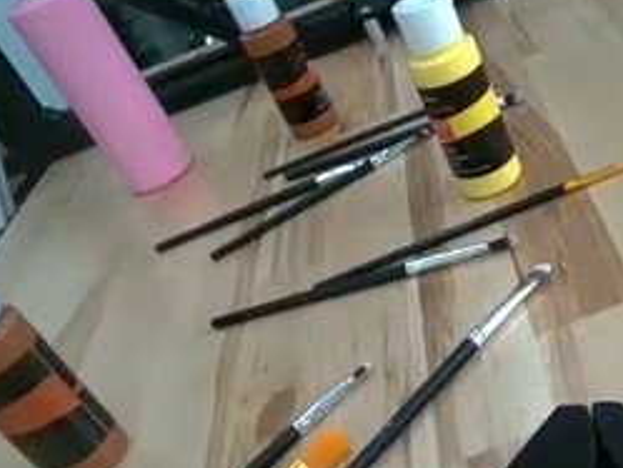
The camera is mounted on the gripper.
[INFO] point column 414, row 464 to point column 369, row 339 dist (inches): 3.2
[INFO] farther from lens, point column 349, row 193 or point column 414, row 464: point column 349, row 193
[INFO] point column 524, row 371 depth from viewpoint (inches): 11.5
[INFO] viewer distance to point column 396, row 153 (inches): 19.4
